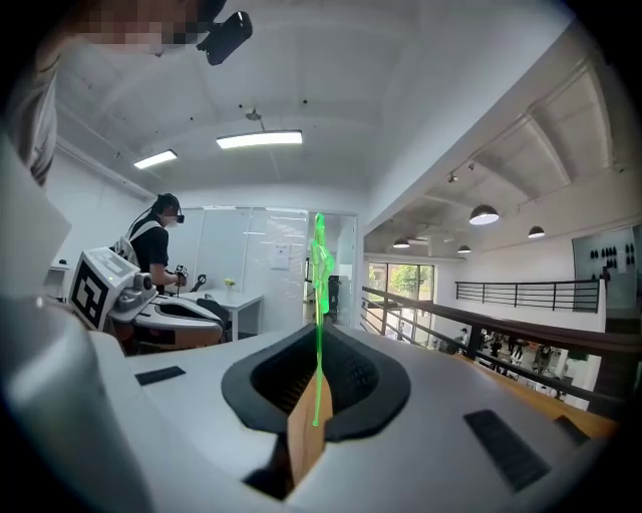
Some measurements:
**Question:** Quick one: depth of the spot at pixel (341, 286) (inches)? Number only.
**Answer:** 130

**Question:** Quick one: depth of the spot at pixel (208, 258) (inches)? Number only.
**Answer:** 103

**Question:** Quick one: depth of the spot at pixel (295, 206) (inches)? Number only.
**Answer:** 109

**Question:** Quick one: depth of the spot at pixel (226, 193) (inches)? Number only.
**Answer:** 108

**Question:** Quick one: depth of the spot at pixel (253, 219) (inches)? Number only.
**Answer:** 108

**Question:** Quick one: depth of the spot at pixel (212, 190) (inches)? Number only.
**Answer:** 108

